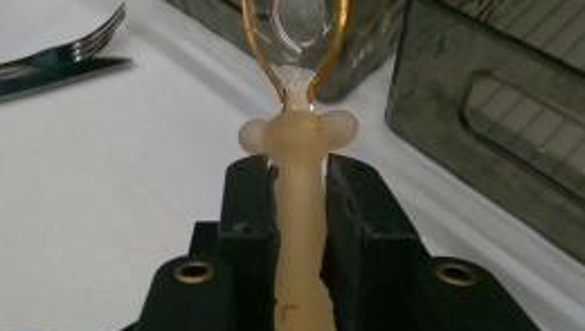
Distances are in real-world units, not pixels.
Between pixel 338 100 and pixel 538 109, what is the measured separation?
90mm

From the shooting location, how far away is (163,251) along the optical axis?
204 millimetres

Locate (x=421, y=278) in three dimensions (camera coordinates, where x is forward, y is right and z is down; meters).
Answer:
(0.069, 0.017, 0.015)

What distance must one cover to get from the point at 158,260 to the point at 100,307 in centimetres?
2.9

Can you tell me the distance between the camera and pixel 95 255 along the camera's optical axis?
20.4 centimetres

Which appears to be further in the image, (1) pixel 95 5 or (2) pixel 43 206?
(1) pixel 95 5

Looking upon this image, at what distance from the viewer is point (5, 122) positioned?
0.813 feet

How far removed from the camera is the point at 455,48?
0.17 metres

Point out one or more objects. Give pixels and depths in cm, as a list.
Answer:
- spoon [295,91]: 10.5 cm

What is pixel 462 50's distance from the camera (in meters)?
0.17

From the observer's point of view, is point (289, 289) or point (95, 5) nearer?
point (289, 289)

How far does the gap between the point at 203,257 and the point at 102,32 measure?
0.783ft

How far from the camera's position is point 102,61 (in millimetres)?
259

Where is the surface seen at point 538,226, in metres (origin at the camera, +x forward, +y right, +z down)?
(0.198, 0.094, 0.023)

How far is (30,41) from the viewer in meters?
0.28

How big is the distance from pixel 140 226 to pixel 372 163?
0.11 metres

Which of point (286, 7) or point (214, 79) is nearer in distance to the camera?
point (286, 7)

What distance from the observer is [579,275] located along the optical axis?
19.3 centimetres
